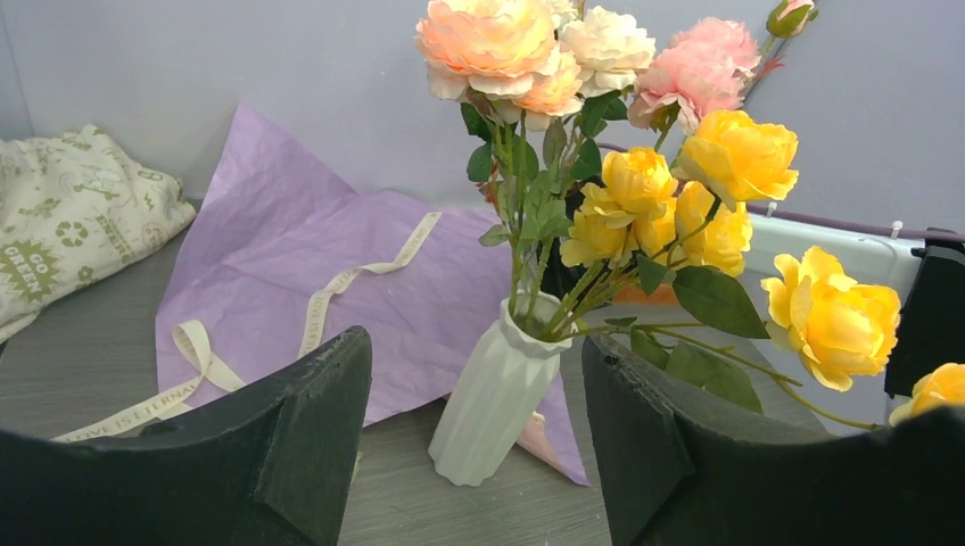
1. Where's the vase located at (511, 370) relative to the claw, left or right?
Right
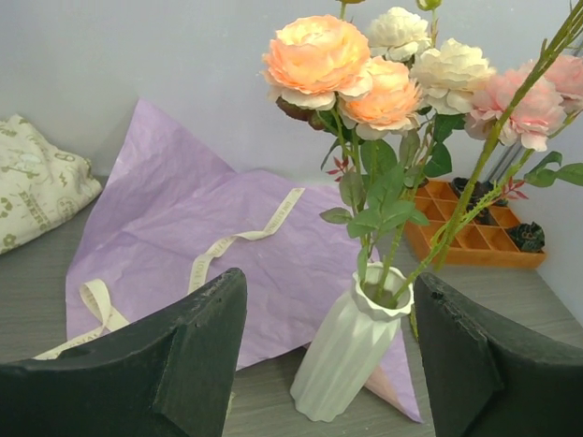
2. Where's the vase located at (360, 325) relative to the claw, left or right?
Right
